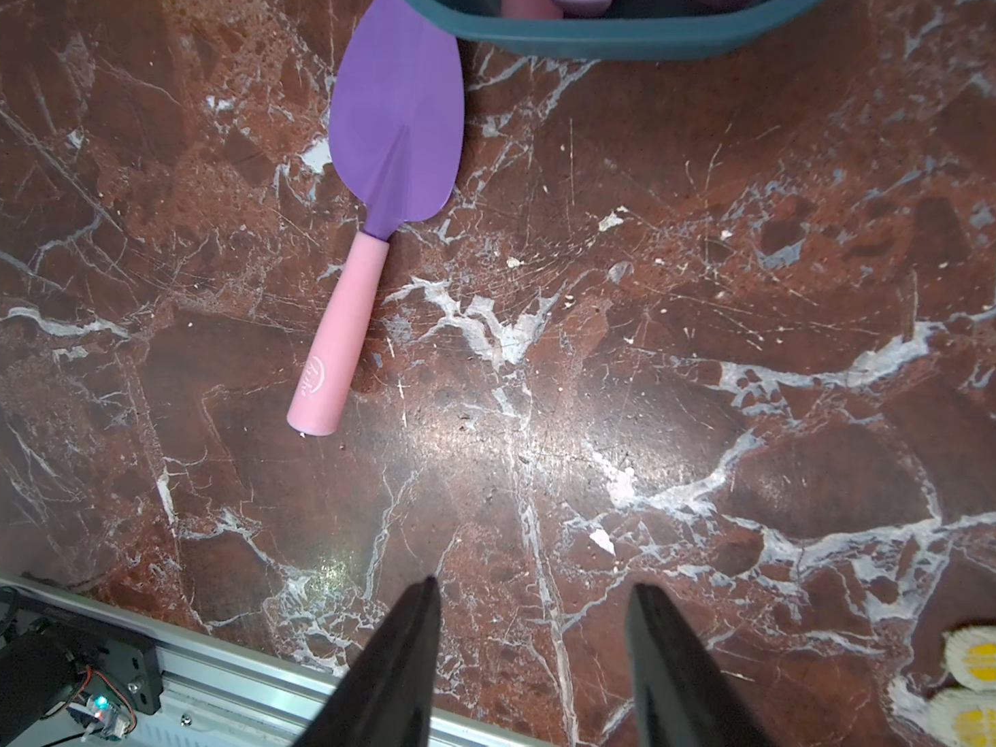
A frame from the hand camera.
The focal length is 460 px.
fingertip distance (the loose shovel located at <398, 128>): 0.206 m
distance from camera to the blue box located at <635, 30>: 0.136 m
the blue box located at <635, 30> up/down from approach axis (gripper frame): 0.104 m up
lateral correction for the blue box located at <635, 30>: right
